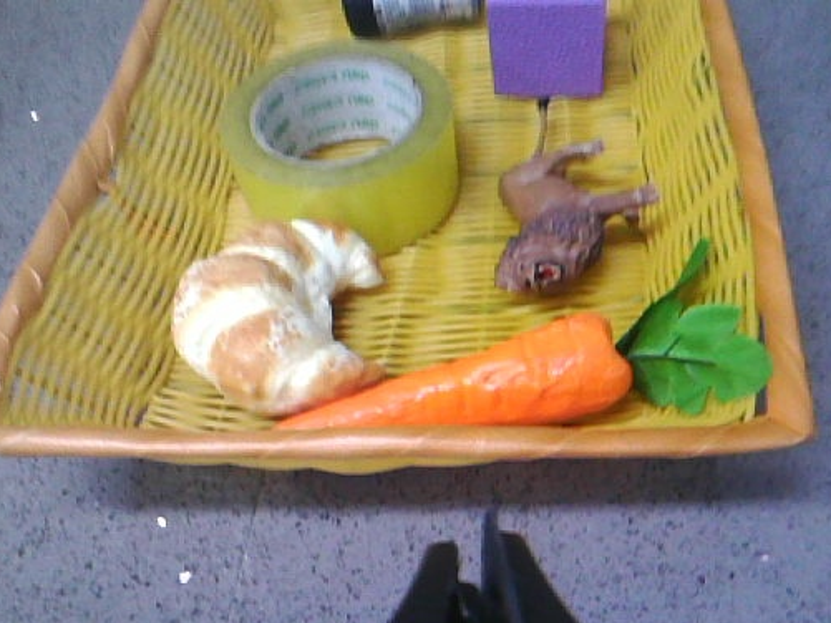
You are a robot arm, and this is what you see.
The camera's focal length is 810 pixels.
Looking at this photo directly, which side of the picture is the bread roll seen at (252, 305) on, right or left?
Left

Which side edge, right or left, could the bread roll seen at (252, 305) reach with the shorter sideways trip?
Left

